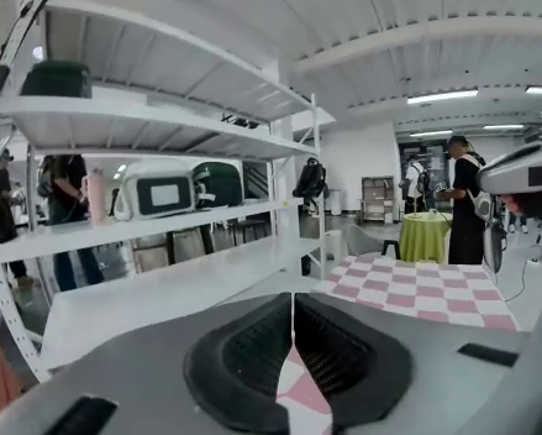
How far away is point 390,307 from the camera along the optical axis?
43.6 cm

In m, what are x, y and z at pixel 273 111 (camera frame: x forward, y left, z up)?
(1.605, -0.008, 0.999)

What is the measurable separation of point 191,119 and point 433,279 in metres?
1.134

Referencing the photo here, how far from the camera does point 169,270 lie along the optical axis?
46.63 inches

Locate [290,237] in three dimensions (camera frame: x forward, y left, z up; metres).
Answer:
(1.930, -0.203, -0.214)

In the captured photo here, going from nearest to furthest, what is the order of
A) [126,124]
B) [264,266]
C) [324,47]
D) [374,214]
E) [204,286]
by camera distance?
[126,124]
[204,286]
[264,266]
[324,47]
[374,214]

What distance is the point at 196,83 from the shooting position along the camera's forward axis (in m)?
1.036

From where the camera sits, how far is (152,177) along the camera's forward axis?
0.700 m

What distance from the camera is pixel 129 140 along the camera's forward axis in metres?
0.870

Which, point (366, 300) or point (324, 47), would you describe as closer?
point (366, 300)

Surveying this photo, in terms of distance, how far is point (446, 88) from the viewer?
210.8 centimetres

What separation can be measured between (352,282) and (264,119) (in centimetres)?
178.4

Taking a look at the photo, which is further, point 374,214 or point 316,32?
point 374,214

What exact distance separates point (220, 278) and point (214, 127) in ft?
2.652

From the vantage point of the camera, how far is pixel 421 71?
184.2cm

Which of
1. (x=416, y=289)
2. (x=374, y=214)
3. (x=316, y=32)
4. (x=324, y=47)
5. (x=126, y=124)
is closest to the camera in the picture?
(x=416, y=289)

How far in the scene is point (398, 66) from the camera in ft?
6.144

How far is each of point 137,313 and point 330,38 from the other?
2.967m

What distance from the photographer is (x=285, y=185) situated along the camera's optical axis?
1.984 metres

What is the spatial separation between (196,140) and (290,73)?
195.7 centimetres

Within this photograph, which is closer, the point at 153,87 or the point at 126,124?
the point at 126,124

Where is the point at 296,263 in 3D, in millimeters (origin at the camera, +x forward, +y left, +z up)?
(2186, -303, -556)

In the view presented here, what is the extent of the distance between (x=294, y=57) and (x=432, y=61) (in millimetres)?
2048
